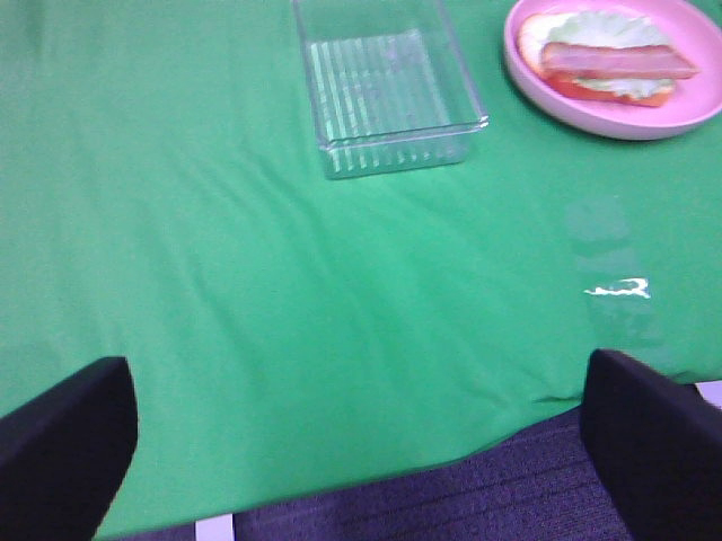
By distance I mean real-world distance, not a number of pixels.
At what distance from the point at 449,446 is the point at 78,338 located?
0.844 feet

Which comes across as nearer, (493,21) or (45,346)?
(45,346)

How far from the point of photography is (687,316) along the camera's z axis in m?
0.40

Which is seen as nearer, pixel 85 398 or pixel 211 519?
pixel 85 398

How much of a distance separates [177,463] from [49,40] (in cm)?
43.3

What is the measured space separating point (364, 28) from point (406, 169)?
0.18 metres

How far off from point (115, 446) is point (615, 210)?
432mm

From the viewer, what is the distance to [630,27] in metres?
0.54

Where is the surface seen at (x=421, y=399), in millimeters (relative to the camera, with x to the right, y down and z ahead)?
(41, 101, 366)

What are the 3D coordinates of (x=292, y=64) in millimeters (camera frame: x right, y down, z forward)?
(-63, -174, 535)

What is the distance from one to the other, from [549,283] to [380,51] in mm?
284

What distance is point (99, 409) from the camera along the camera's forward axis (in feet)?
0.34

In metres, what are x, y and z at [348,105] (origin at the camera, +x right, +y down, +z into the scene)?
(-0.010, -0.128, 0.509)

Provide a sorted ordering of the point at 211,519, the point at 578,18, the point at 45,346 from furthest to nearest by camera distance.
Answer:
1. the point at 578,18
2. the point at 45,346
3. the point at 211,519

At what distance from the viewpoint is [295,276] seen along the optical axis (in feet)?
1.35

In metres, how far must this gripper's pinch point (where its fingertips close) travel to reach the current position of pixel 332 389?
0.26

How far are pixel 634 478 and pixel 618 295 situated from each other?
33.9cm

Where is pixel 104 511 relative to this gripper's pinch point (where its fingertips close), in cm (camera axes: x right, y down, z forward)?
(-4.8, 1.9, -1.3)

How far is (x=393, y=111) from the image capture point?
0.51 m

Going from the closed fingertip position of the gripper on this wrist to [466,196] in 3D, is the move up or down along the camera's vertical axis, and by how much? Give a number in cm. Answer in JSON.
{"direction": "up", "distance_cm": 7.2}

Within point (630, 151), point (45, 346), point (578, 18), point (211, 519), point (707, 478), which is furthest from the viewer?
point (578, 18)

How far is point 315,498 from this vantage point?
369 mm

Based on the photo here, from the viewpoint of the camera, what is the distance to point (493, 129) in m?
0.50

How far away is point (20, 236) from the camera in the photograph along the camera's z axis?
1.392 ft

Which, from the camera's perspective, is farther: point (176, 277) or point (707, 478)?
point (176, 277)

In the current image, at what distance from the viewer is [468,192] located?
1.505 ft

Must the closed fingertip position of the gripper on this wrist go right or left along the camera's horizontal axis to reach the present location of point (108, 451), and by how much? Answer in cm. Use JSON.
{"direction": "left", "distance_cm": 4.8}
